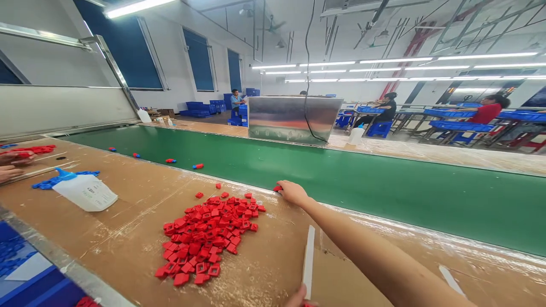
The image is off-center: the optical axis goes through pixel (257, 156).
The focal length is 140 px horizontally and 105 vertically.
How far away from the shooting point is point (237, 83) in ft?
24.185

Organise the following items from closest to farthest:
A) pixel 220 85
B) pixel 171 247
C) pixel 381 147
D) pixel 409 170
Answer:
1. pixel 171 247
2. pixel 409 170
3. pixel 381 147
4. pixel 220 85

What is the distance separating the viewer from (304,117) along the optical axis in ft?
2.856

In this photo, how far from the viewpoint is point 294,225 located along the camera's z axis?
393 millimetres

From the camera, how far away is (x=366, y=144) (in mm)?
1051

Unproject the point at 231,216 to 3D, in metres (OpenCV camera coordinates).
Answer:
(-0.072, 0.220, 0.378)

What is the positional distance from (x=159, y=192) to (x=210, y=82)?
7572 millimetres

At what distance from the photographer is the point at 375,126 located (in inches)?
142.82

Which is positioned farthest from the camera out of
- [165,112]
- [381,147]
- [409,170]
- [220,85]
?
[220,85]

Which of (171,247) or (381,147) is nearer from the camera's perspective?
(171,247)

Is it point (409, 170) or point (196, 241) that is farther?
point (409, 170)

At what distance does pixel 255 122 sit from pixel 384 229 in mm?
957

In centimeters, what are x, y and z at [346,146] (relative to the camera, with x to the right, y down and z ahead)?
(65.8, -9.1, 100.8)

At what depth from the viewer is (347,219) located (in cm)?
25.8

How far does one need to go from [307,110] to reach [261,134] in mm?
387

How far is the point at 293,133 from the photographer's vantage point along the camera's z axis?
0.988 meters

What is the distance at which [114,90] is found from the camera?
153.6 cm

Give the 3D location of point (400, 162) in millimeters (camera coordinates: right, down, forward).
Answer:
(780, 47, 742)

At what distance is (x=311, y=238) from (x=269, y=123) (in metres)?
0.885

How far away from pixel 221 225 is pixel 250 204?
4.62 inches

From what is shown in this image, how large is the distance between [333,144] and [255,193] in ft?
2.853

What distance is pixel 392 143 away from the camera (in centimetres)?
107.6
